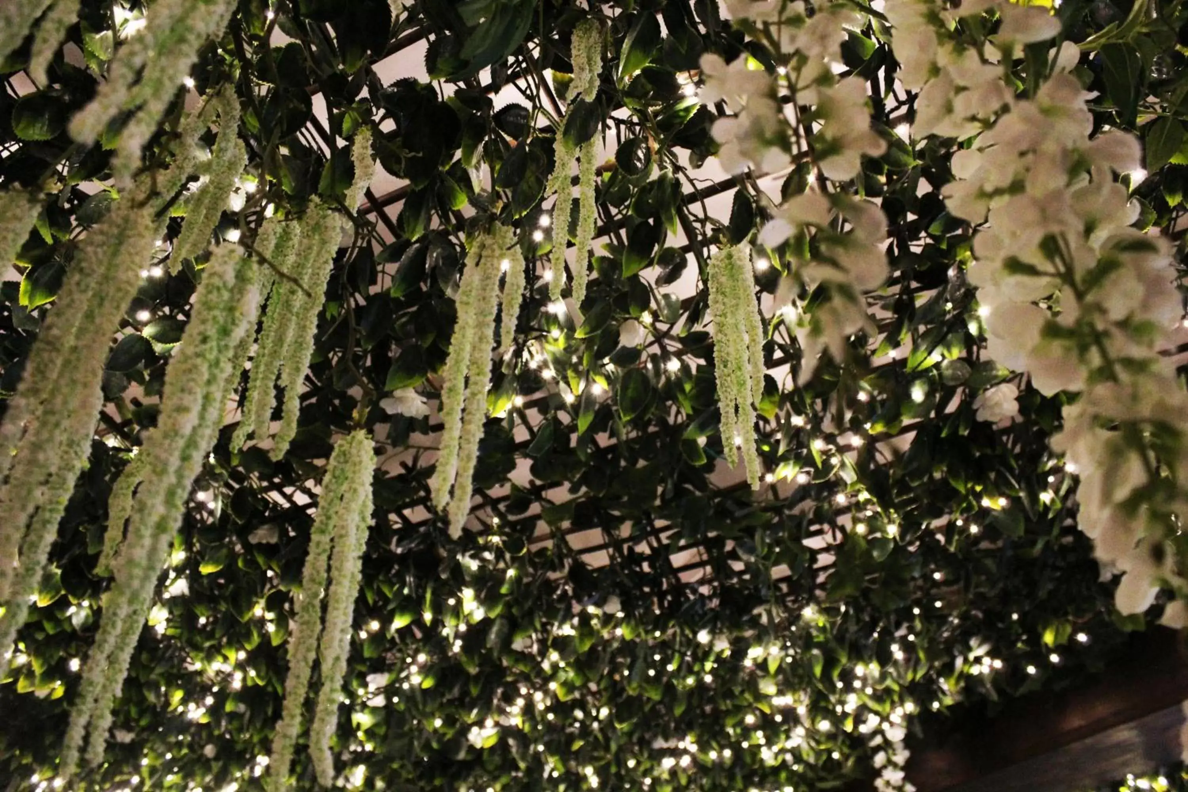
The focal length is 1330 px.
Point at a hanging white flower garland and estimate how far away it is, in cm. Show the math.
Pixel: (163, 487)
Opposite edges: (68, 777), (239, 250)
Span in the image = √((239 - 68)² + (777 - 250)²) = 554 px
Actual span ≈ 45.0 cm
Depth = focal length × actual span / span in the image = 1330 × 45.0 / 554 = 108.0 cm
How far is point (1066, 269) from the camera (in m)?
0.990
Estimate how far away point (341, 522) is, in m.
1.248
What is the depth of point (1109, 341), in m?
0.965
